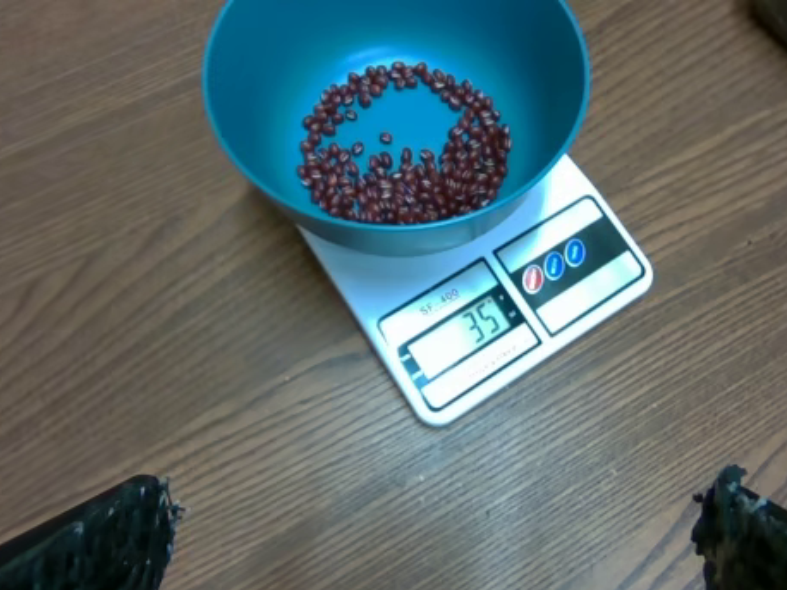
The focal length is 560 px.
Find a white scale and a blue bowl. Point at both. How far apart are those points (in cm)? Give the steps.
White scale: pixel (469, 310), depth ≈ 29.3 cm
Blue bowl: pixel (287, 50), depth ≈ 28.4 cm
Difference in the image plane ≈ 16.2 cm
Depth difference = 29.3 − 28.4 = 0.9 cm
Total distance = √(difference in the image plane² + depth difference²) = √(16.2² + 0.9²) = 16.2 cm
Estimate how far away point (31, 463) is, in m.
0.279
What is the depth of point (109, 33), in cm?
37.5
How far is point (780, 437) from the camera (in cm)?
29.4
